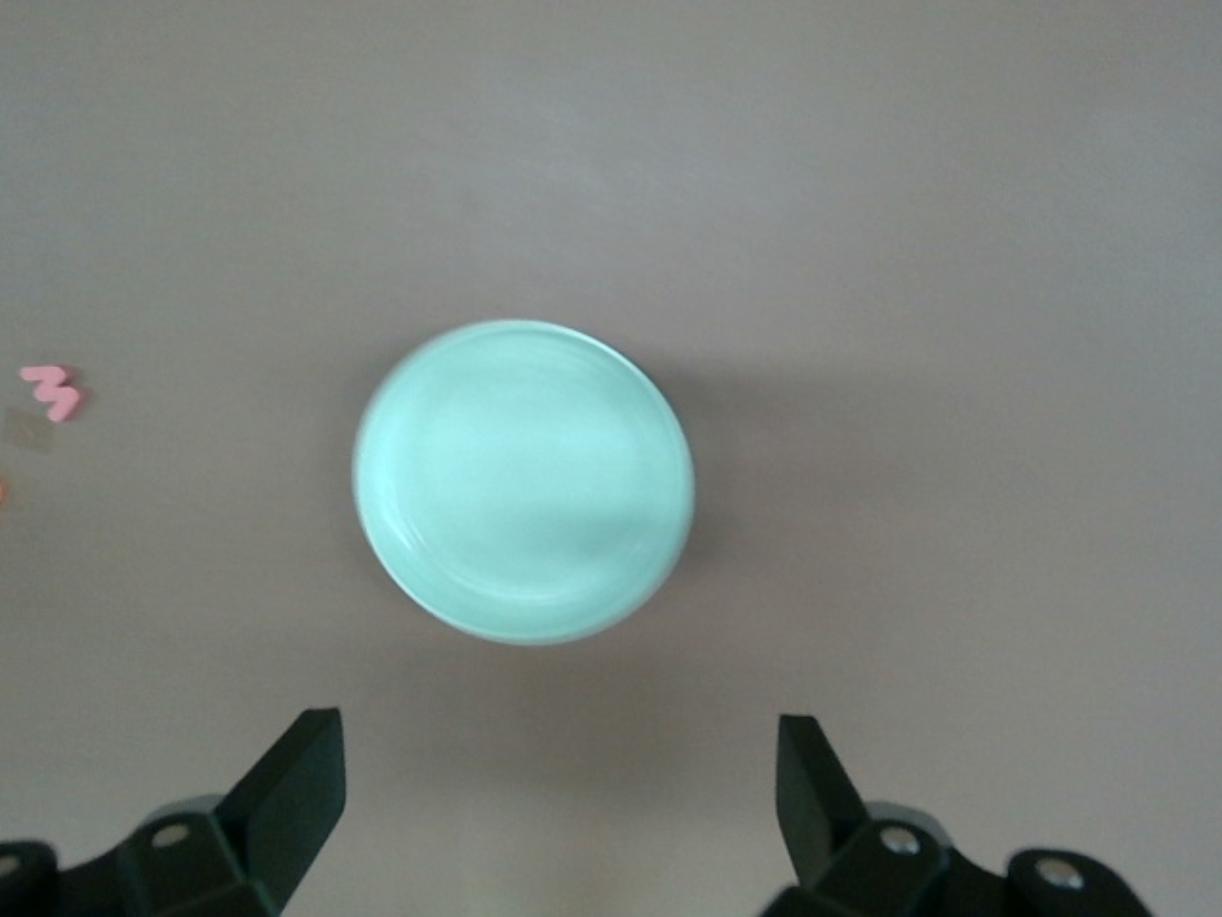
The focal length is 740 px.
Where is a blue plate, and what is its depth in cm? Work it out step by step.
Location: (524, 486)
Endpoints: (354, 482), (692, 482)
Apparent span = 692 - 354 = 338 px
True span ≈ 20.1 cm
Depth = focal length × true span / apparent span = 740 × 20.1 / 338 = 44.0 cm
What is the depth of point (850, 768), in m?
0.514
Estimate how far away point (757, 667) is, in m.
0.496
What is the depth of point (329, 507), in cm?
46.9
